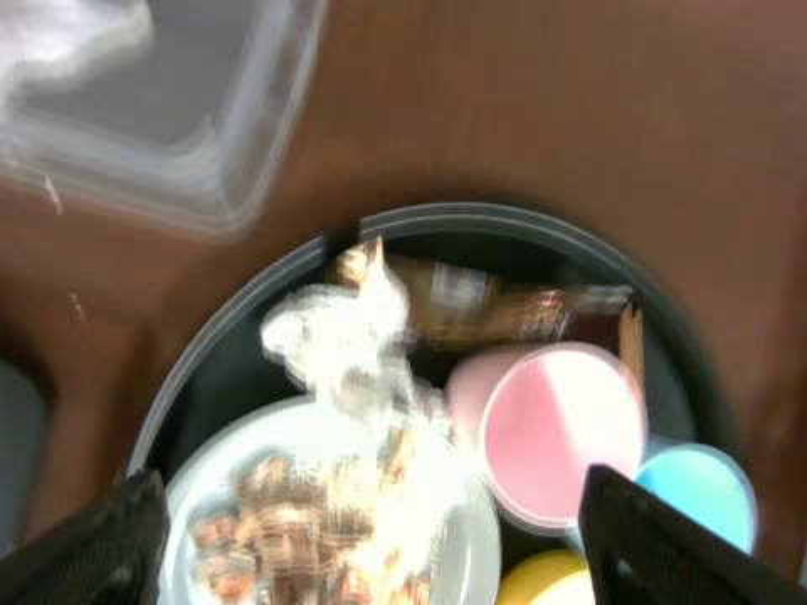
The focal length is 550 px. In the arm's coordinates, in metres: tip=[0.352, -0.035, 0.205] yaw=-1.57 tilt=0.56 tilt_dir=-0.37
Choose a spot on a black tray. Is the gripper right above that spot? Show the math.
Black tray: at (513, 242)
Going straight down, the gripper lands at: (291, 388)
Offset right in the image ~ 0.122 m
Offset up in the image ~ 0.082 m
Image right, in the arm's axes = (cos(yaw), sin(yaw)) = (cos(-1.57), sin(-1.57)) = (0.001, -1.000)
Image up, in the arm's axes = (-sin(yaw), cos(yaw)) = (1.000, 0.001)
Move = offset right * image right + offset up * image up = 0.122 * (0.001, -1.000) + 0.082 * (1.000, 0.001) = (0.082, -0.122) m
Target = tip + move = (0.352, -0.035) + (0.082, -0.122) = (0.434, -0.157) m
Distance to move = sqrt(0.082**2 + (-0.122)**2) = 0.147 m
Lined up (within 0.02 m)? 0.147 >= 0.02, so no
